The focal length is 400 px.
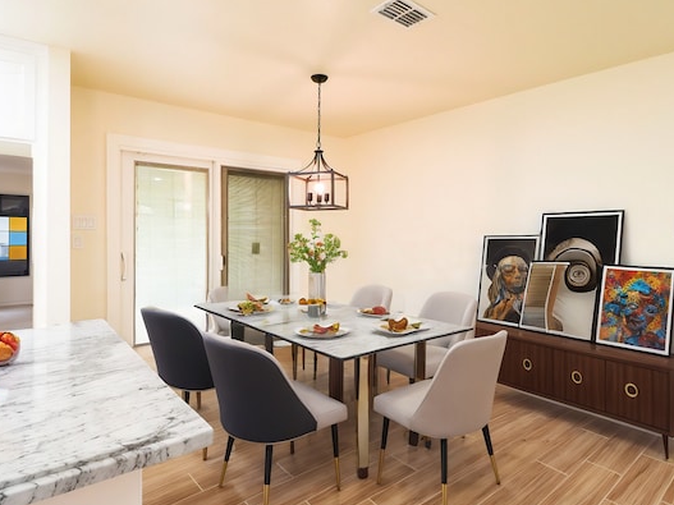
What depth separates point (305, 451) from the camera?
2463 millimetres

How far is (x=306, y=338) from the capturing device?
225 cm

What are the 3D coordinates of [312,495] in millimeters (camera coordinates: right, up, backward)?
(-125, -1229, -2041)

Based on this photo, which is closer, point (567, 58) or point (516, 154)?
point (567, 58)

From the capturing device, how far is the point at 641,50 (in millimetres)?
2720

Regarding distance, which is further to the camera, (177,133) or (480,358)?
(177,133)

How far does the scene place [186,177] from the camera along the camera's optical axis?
420 centimetres

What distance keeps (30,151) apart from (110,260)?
1.18 metres

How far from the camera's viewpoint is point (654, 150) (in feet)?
9.27

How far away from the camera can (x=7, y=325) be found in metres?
2.79

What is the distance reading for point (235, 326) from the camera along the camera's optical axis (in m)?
2.90

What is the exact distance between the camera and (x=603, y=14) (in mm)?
2294

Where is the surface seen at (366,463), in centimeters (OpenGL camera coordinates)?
(16, -114, -219)

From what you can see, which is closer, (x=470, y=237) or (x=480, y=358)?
(x=480, y=358)

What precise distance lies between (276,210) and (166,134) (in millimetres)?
1479

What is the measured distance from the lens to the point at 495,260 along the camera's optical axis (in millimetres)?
3628

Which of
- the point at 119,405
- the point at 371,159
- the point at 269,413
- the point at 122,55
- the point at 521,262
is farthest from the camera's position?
the point at 371,159

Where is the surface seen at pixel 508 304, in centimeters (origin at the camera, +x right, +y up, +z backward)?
(147, -45, -345)

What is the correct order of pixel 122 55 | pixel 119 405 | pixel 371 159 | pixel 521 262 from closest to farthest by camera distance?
pixel 119 405 → pixel 122 55 → pixel 521 262 → pixel 371 159

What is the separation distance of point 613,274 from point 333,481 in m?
2.40

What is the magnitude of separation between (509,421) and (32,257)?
12.1 ft

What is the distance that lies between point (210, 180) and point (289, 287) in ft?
5.09

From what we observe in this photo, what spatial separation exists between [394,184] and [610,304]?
8.25 ft
